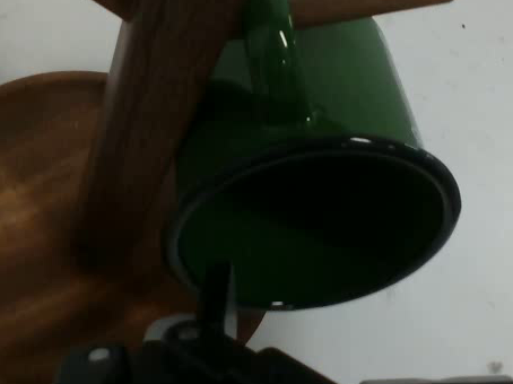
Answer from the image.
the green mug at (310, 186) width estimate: 8.6cm
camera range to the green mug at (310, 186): 26.5cm
